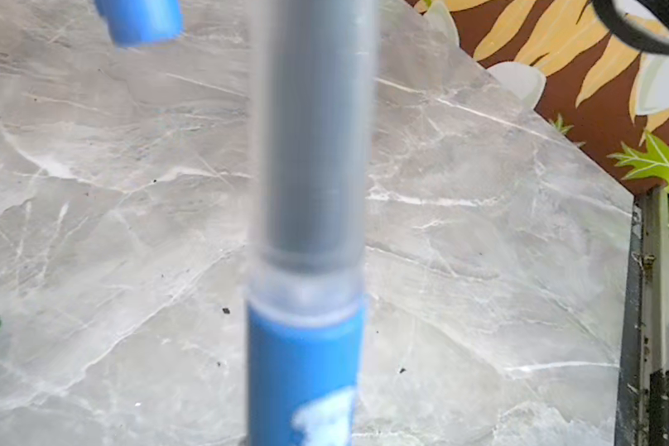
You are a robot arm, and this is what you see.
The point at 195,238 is 0mm above the table.
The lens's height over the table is 229mm.
